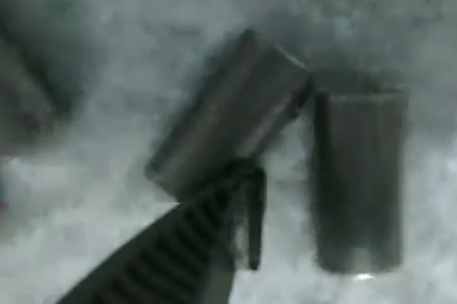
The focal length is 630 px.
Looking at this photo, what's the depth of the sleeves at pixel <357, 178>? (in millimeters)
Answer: 117
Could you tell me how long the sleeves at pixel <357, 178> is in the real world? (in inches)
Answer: 1.4
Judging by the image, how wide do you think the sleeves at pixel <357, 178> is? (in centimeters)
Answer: 1.8
